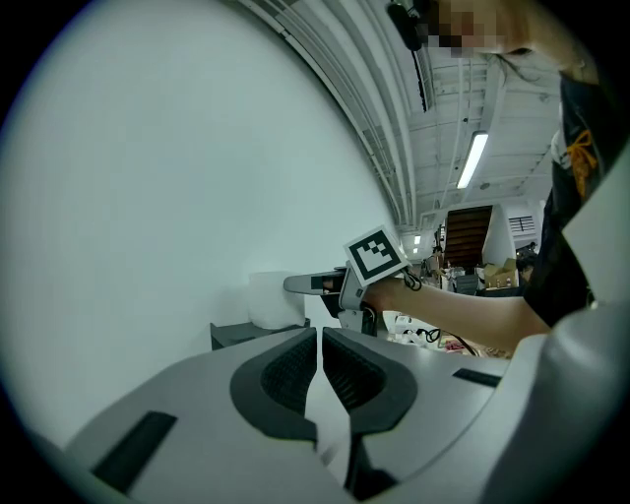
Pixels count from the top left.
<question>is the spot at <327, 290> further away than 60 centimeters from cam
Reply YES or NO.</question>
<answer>NO</answer>
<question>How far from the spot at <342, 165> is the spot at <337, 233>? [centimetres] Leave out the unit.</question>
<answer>48.6</answer>
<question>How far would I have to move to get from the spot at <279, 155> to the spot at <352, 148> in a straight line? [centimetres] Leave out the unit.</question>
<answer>106.9</answer>
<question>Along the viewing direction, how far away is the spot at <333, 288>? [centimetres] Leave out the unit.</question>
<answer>22.5</answer>
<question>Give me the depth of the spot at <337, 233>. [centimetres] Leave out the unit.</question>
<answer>64.5</answer>
